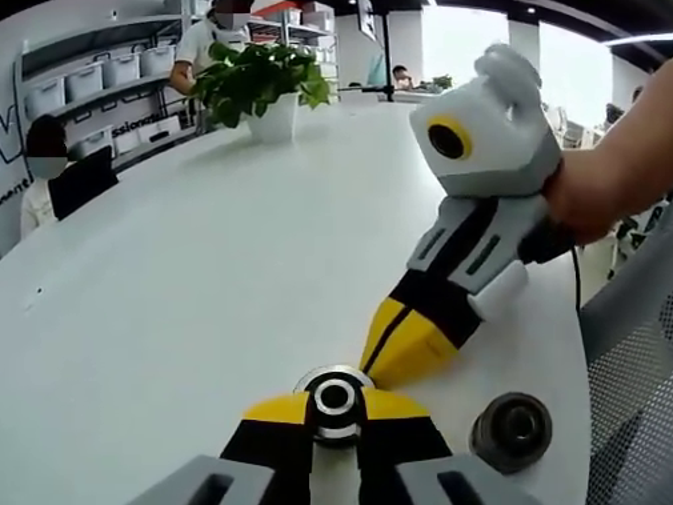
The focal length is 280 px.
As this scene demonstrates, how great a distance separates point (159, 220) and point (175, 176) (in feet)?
0.834

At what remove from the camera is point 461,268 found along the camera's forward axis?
0.427ft

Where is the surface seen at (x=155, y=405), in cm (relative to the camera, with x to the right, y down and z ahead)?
(-11.7, 9.5, 13.2)

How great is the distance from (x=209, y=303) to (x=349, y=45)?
19.260 ft

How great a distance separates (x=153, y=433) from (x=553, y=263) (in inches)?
13.79

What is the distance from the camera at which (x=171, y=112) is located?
2260mm

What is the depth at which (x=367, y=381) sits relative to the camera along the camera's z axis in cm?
12.8

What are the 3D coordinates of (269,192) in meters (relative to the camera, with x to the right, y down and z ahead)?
(-0.095, -0.086, 0.389)

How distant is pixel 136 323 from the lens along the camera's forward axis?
0.192m

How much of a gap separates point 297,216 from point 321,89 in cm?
46.0

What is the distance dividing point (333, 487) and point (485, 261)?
13.0cm

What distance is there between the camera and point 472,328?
0.406 feet

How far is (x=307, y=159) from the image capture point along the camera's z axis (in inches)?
20.50

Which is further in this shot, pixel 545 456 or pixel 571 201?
pixel 571 201

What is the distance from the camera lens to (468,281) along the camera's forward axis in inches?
4.81

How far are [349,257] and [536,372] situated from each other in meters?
0.174

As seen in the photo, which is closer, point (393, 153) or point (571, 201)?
point (571, 201)

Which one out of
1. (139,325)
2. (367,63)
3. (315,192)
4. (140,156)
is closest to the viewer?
(139,325)

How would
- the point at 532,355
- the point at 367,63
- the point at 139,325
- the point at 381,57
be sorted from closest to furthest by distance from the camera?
the point at 532,355, the point at 139,325, the point at 381,57, the point at 367,63

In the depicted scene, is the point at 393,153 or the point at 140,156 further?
the point at 140,156

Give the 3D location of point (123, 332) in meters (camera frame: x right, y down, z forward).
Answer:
(-0.184, 0.066, 0.184)

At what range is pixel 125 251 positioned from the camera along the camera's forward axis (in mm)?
297

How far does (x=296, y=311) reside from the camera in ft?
0.643
